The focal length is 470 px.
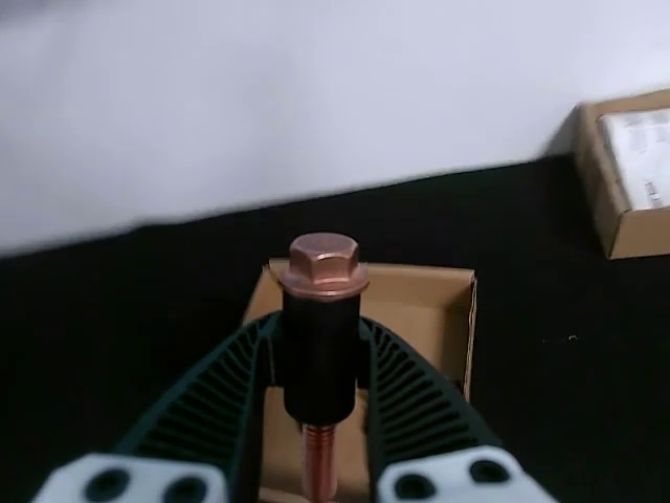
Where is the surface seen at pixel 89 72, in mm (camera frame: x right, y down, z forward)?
(-181, -129, 360)

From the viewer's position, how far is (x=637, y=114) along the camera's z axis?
33.9 cm

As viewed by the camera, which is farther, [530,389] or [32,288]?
[32,288]

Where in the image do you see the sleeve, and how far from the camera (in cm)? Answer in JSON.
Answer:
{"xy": [318, 362], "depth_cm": 12.0}

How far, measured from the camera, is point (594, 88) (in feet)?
1.12

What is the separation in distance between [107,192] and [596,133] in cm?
42.7

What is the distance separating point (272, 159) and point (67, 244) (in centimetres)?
26.6

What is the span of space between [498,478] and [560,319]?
26.6cm

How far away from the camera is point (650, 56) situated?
0.32 meters

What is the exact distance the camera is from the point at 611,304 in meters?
0.31

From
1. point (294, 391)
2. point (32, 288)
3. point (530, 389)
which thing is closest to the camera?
point (294, 391)

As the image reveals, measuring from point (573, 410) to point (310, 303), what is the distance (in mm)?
238

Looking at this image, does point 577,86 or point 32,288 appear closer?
point 577,86

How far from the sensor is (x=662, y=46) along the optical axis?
1.026ft

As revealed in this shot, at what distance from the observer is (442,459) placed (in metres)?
0.08

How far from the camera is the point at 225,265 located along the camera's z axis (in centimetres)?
42.7

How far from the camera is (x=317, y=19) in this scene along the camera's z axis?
1.036 ft

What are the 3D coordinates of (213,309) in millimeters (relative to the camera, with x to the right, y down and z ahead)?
(-98, 55, 401)
